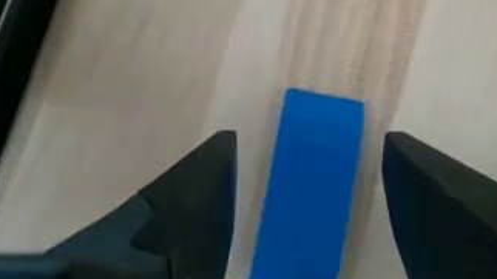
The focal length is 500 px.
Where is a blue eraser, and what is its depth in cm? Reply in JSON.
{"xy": [309, 194], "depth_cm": 11.8}
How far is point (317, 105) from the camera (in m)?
0.123
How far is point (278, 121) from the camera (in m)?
0.127
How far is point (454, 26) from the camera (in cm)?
12.8
